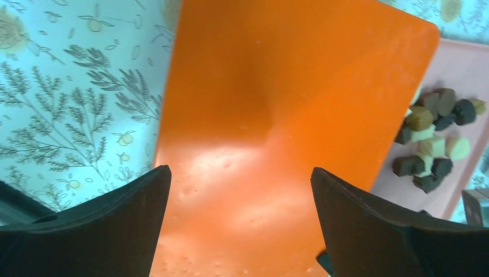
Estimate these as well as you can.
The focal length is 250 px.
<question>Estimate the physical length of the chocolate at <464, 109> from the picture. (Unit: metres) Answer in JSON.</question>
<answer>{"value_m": 0.032}</answer>
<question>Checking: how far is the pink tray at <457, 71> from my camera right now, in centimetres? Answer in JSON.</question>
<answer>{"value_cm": 31.1}</answer>
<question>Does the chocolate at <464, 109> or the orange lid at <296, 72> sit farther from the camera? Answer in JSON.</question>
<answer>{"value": "chocolate"}</answer>
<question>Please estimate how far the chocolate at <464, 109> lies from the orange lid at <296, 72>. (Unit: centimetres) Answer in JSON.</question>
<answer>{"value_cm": 27.9}</answer>
